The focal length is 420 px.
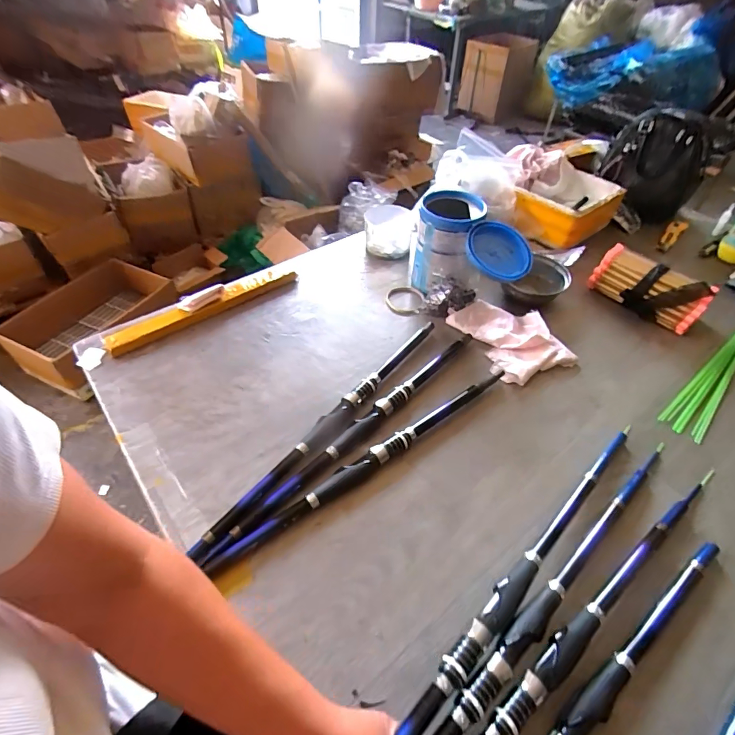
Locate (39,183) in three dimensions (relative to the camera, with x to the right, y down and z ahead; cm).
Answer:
(-118.9, -66.6, 156.1)

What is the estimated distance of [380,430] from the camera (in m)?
0.633

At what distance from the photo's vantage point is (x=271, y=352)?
0.770m

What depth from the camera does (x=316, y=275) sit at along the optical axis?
2.991 feet

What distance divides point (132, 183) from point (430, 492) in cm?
190.3

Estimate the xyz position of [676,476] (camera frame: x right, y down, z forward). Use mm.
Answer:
(449, 160, 600)

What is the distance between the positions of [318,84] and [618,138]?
1669mm

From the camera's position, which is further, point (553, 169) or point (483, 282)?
point (553, 169)

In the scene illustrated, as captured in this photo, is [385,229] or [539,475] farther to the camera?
[385,229]

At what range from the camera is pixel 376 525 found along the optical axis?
1.824 ft

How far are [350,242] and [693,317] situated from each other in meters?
0.713

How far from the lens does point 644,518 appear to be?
0.548 m

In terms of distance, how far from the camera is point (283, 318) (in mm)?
825

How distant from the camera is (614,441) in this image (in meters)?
0.636

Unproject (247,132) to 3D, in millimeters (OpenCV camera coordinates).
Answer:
(-532, -1043, 1906)

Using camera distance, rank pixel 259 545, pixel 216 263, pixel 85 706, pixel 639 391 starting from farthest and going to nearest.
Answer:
pixel 216 263 > pixel 639 391 > pixel 259 545 > pixel 85 706

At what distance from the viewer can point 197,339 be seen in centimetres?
78.6

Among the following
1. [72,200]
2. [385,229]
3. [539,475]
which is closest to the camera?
[539,475]

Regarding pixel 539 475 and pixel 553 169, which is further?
pixel 553 169

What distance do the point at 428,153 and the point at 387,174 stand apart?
0.589 meters

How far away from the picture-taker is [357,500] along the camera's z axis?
57.3 centimetres

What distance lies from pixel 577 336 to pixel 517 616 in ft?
1.810

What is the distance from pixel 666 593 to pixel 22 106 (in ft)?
9.043
